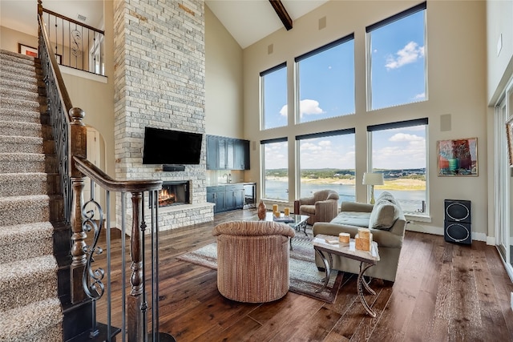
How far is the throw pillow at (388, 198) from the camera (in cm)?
384.4
